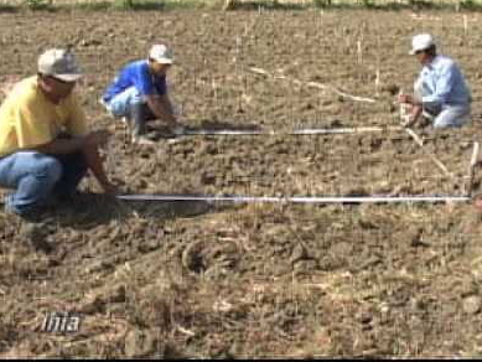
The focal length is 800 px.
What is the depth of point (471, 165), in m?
5.605
